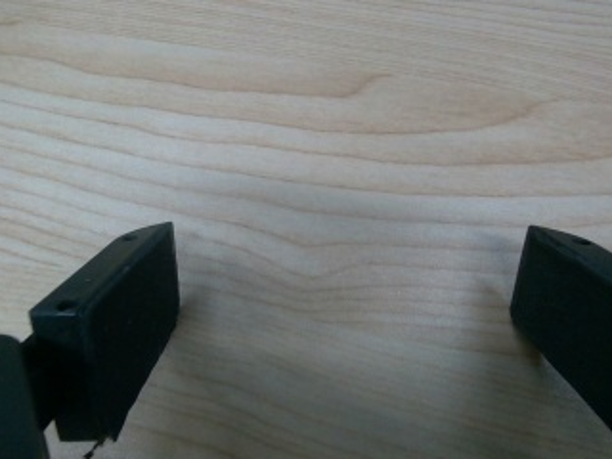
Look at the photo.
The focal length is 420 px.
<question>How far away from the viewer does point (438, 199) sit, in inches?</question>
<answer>Depth: 4.6 in.</answer>
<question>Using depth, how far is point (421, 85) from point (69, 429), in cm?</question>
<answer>Roughly 13.1 cm.</answer>
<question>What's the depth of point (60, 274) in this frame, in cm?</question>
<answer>Around 10.7 cm.</answer>
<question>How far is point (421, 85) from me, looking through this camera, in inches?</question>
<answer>About 5.4 in from the camera.</answer>
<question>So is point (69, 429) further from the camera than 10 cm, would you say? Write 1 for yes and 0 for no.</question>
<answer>0</answer>
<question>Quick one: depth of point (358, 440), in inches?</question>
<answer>3.5 in from the camera.</answer>
